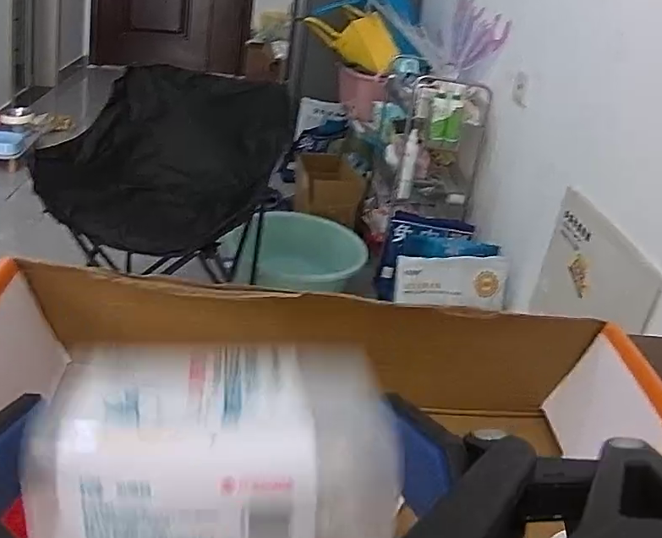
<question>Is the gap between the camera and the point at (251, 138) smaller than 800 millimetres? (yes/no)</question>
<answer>no</answer>
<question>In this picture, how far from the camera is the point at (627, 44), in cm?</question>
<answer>113.2 centimetres or so.</answer>
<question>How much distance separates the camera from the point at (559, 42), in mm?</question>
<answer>Approximately 1427 millimetres.</answer>
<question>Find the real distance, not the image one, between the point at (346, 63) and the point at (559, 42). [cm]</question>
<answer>123.7 centimetres or so.</answer>
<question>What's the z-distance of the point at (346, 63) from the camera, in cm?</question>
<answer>It's about 251.6 centimetres away.</answer>
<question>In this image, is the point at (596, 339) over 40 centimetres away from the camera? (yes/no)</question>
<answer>no</answer>
